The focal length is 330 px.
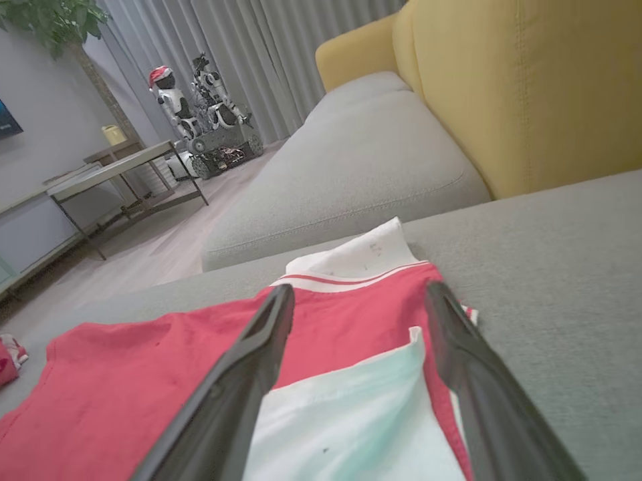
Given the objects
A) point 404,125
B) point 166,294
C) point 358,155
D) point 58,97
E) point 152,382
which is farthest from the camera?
point 58,97

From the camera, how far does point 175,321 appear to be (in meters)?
0.323

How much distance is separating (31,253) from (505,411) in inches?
106.27

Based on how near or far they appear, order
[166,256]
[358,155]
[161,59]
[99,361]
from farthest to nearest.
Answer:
[161,59]
[166,256]
[358,155]
[99,361]

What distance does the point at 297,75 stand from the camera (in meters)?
3.525

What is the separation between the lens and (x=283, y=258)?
41.7cm

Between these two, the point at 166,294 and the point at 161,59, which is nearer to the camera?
the point at 166,294

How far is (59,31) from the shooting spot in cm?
287.4

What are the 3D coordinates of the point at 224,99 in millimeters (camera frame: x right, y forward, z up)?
(-901, 3314, 1322)

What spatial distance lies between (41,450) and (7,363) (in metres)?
0.218

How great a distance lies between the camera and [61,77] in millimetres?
3002

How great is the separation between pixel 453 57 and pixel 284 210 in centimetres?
43.9

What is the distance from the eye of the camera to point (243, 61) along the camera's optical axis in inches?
139.31

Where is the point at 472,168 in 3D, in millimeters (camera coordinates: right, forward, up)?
(268, 569, 129)

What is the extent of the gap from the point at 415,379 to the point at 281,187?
1.952ft

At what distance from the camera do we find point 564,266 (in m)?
0.217

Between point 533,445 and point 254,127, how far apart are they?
3948 millimetres

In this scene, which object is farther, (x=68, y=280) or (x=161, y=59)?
(x=161, y=59)

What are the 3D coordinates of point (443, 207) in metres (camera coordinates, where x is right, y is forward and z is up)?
(0.200, 0.529, 0.055)

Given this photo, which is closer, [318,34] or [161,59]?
[318,34]

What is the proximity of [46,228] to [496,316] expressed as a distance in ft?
9.042

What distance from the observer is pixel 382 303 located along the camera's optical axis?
9.19 inches

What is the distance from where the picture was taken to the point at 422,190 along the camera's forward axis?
1.769ft
